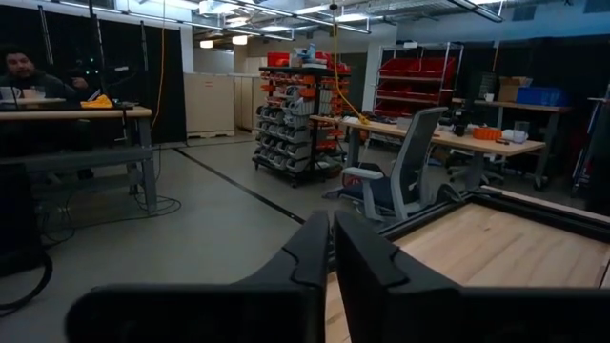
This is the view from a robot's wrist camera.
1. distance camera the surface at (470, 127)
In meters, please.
2.22 m
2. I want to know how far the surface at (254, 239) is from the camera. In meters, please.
2.10 m
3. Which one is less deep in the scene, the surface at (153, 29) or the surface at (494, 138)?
The surface at (494, 138)
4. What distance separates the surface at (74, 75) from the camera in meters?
2.21 m
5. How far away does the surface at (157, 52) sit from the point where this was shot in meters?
4.00 m
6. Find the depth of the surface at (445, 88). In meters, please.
3.73 m
